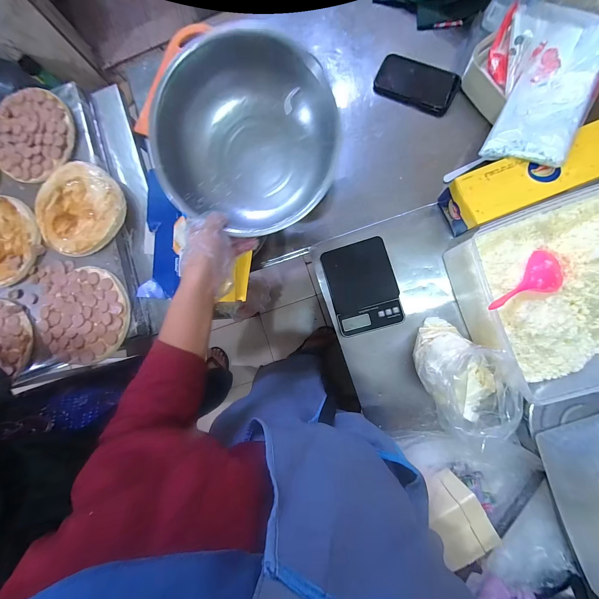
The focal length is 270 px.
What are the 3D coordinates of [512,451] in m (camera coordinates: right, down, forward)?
(0.386, 0.276, 0.484)

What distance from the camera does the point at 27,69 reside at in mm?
1079

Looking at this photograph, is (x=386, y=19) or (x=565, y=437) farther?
(x=386, y=19)

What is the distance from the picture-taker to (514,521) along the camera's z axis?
48.2 centimetres

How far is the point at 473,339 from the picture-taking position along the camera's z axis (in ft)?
1.721

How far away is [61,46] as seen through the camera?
1093 mm

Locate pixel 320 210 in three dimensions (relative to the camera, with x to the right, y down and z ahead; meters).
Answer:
(0.048, -0.202, 0.605)

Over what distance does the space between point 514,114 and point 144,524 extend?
2.448 ft

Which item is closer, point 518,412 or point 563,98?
point 518,412

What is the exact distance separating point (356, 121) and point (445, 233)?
0.317 metres

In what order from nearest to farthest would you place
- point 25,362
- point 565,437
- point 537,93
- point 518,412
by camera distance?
point 518,412
point 565,437
point 537,93
point 25,362

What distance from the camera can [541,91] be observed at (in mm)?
483

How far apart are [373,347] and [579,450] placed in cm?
34.4

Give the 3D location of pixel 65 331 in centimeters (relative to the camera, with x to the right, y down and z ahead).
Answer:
(-48.0, 6.6, 54.8)

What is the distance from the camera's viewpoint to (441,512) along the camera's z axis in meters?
0.444

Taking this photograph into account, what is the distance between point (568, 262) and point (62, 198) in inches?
38.05

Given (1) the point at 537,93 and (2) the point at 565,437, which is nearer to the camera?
(2) the point at 565,437

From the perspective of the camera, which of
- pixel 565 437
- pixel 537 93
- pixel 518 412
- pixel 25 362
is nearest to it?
pixel 518 412

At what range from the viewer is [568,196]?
1.345ft

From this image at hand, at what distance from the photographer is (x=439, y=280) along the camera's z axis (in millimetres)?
538

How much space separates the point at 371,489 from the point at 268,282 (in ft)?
3.451

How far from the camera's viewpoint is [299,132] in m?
0.423

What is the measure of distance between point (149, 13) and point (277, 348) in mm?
1717
